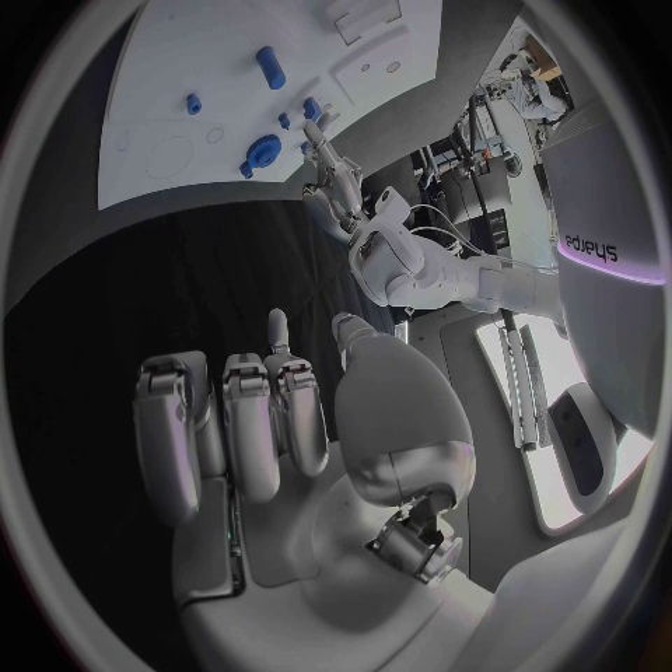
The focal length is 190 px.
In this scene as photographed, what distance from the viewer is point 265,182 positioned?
352 mm

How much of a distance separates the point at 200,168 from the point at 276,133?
0.121 m

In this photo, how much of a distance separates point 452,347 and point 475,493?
141.2 cm

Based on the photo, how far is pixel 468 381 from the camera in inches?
62.40

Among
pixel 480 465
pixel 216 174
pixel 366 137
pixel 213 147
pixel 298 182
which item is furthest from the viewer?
pixel 480 465

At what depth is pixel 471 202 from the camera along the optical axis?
1090 millimetres

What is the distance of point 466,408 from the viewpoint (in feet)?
4.624

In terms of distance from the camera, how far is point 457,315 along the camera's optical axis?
2392mm

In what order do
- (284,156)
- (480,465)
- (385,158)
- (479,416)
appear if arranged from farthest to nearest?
1. (479,416)
2. (480,465)
3. (385,158)
4. (284,156)

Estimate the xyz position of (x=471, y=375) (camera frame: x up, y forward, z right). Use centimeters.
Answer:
(-33.6, 160.5, 143.7)

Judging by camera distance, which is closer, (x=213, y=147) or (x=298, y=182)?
(x=213, y=147)

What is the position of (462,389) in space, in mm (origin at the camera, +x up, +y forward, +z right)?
(-433, 1560, 1294)

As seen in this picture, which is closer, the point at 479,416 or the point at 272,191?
the point at 272,191

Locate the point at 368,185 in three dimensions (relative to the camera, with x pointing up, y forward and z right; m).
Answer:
(0.981, 1.333, 0.305)

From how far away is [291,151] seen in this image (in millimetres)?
290

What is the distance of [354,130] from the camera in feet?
1.046

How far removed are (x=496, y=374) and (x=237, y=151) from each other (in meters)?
2.212

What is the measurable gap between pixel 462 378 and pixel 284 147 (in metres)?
2.089

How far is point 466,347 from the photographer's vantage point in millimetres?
1889

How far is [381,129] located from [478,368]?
2020 mm

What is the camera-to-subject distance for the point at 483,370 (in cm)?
156.3

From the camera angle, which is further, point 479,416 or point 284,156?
point 479,416

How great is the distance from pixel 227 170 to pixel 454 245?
8.455 ft
